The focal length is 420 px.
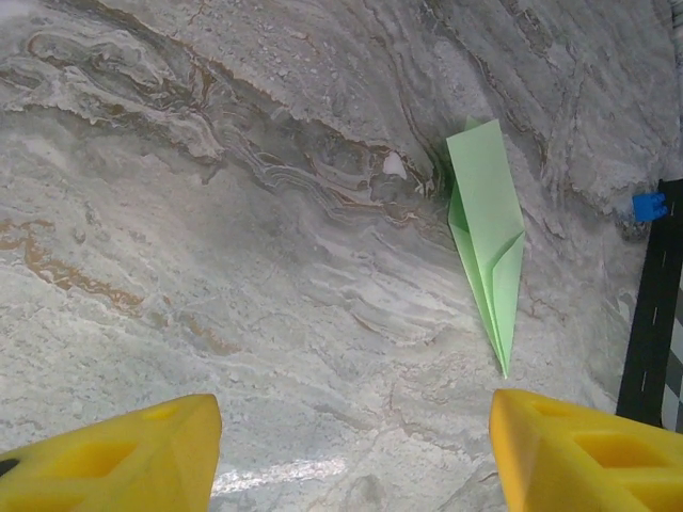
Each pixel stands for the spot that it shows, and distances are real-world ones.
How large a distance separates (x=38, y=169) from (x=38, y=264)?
0.134 feet

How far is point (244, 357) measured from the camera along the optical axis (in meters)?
0.222

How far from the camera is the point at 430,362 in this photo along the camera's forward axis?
299 mm

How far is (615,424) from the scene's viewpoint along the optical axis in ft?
0.234

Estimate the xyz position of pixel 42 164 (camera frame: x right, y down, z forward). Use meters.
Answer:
(-0.131, -0.040, 0.178)

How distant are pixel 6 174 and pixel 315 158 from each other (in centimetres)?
15.2

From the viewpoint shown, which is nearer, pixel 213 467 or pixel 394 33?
pixel 213 467

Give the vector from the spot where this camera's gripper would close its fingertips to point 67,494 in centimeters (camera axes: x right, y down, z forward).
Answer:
(-4.0, -0.2, -3.5)

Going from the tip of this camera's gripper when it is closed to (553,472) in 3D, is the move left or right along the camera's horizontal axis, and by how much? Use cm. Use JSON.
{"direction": "right", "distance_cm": 3.2}

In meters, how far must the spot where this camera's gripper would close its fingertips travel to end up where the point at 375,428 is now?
0.189

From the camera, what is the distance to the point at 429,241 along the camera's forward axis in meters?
0.309

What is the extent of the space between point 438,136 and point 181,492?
0.991 ft

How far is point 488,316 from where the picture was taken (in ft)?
1.098

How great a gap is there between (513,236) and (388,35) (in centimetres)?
19.1

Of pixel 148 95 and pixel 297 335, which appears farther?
pixel 297 335

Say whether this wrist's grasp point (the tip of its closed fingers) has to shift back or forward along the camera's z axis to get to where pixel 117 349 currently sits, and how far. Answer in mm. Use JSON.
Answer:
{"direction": "forward", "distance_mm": 96}

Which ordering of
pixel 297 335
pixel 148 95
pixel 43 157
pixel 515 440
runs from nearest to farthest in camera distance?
pixel 515 440 < pixel 43 157 < pixel 148 95 < pixel 297 335

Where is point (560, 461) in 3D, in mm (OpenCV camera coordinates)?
(33, 31, 64)

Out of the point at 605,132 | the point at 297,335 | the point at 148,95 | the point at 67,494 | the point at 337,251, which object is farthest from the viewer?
the point at 605,132

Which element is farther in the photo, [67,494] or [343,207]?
[343,207]

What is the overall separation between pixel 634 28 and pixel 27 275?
29.22 inches

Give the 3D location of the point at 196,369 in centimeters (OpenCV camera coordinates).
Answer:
(-7.4, 5.6, 20.7)

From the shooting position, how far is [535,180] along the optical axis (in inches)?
15.63

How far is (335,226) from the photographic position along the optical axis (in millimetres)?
263

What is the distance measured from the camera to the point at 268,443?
0.225 meters

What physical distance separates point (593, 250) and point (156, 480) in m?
0.490

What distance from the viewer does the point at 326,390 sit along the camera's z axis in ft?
0.814
